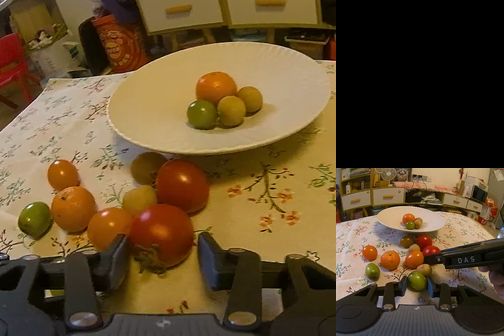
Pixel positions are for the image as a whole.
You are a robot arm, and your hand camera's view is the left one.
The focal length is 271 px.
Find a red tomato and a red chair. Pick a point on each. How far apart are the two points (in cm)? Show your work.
Red tomato: at (162, 232), depth ≈ 14.7 cm
Red chair: at (7, 76), depth ≈ 131.4 cm
Gap across the image ≈ 109.8 cm
Depth gap = 131.4 - 14.7 = 116.7 cm
Straight-line distance = sqrt(gap across the image^2 + depth gap^2) = sqrt(109.8^2 + 116.7^2) = 160.2 cm
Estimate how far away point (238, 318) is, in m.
0.054
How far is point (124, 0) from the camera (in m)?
1.086
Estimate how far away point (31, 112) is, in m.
0.445
